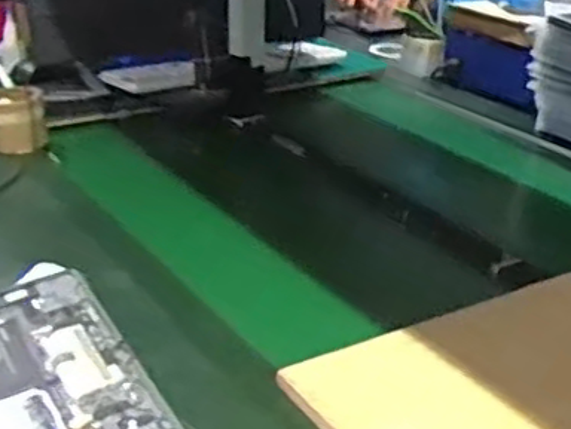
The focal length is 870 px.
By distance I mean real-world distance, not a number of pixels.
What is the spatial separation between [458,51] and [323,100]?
26.8 centimetres

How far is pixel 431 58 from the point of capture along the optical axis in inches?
63.50

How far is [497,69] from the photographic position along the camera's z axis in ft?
4.783

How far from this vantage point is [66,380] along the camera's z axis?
0.645m

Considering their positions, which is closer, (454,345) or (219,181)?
(454,345)

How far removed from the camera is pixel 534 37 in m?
1.288

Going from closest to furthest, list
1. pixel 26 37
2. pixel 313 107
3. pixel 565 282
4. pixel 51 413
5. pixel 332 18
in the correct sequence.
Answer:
pixel 51 413 < pixel 565 282 < pixel 26 37 < pixel 313 107 < pixel 332 18

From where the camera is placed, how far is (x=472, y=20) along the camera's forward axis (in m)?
1.483

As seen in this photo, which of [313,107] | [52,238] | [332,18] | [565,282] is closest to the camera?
[565,282]

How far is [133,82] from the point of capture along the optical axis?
151.9 centimetres

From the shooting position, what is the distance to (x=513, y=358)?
0.734 meters

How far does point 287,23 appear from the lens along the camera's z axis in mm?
1434

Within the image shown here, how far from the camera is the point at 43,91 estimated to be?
1.369 m

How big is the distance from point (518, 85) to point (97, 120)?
697 millimetres

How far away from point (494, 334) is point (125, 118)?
0.924 meters

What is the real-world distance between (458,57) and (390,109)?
0.722ft

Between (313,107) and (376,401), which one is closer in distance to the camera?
(376,401)

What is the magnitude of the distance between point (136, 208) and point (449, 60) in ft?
2.077

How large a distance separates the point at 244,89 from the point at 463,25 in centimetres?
39.5

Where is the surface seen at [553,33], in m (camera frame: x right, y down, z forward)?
(0.390, -0.264, 1.265)

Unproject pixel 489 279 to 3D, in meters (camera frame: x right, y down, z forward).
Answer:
(0.223, 0.071, 0.948)

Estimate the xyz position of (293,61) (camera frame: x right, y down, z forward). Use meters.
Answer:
(0.014, -0.263, 1.505)

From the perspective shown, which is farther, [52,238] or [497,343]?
[52,238]
